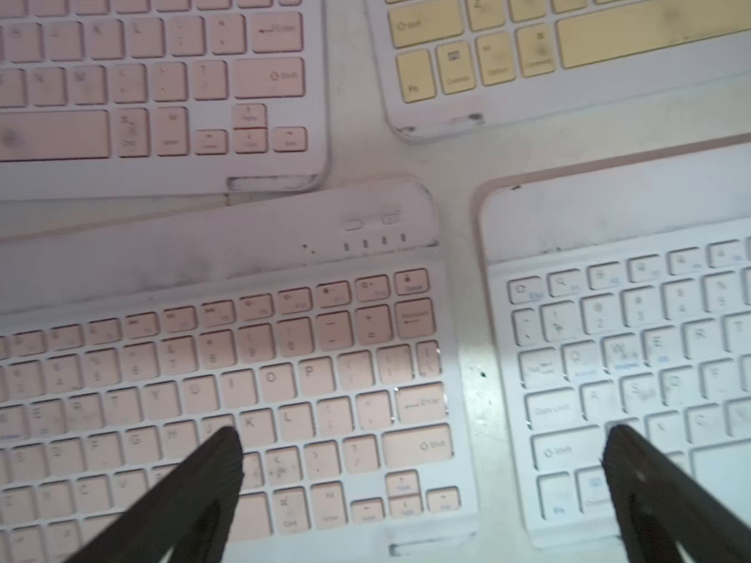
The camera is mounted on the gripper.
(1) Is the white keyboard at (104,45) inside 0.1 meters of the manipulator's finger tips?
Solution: No
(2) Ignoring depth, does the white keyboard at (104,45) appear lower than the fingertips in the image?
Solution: No
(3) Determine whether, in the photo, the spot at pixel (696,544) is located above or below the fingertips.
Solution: Below
